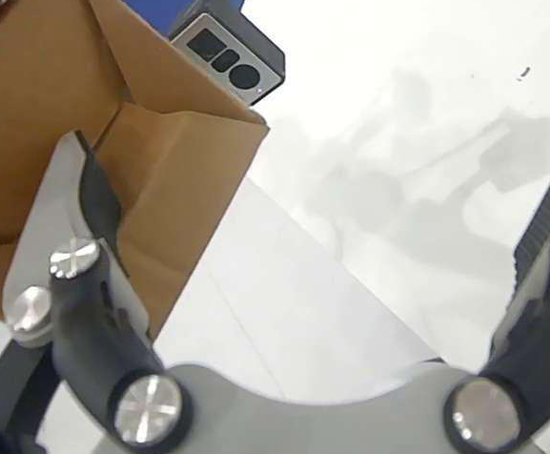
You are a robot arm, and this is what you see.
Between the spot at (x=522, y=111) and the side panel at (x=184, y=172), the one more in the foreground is the side panel at (x=184, y=172).
